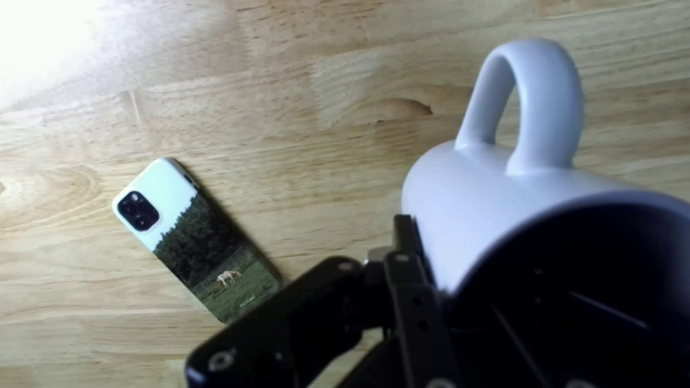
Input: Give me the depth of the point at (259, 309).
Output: 10.1 cm
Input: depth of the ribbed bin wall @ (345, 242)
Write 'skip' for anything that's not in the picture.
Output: skip
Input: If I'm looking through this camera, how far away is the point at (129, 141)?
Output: 31.8 cm
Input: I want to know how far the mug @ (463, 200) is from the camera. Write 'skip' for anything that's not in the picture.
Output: 12.7 cm
